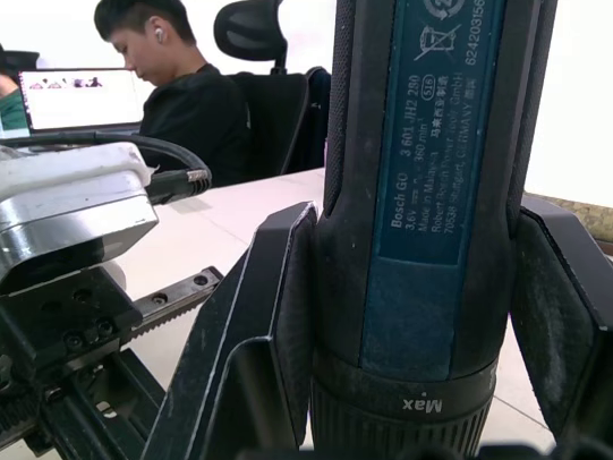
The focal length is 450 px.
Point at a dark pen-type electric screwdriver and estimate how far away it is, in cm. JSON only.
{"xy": [444, 26], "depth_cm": 6.3}
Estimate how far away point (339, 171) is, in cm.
7.2
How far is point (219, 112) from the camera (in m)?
0.915
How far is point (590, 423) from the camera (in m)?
0.061
